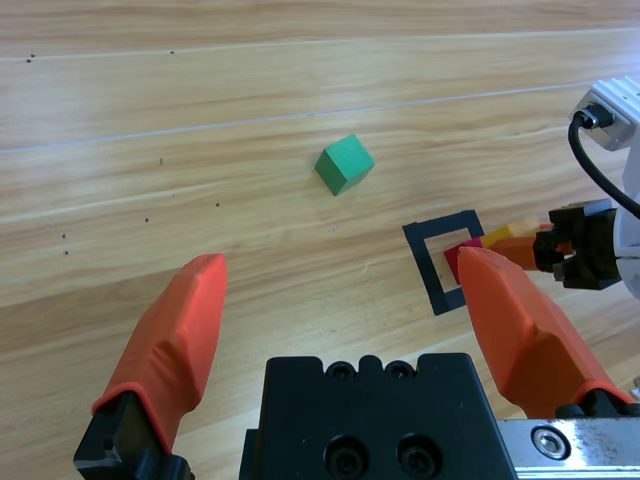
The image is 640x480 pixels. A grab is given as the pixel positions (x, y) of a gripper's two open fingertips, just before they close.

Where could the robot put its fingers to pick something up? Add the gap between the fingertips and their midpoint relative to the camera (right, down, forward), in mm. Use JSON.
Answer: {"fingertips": [[324, 202], [340, 136]], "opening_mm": 85, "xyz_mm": [15, -81, 424]}

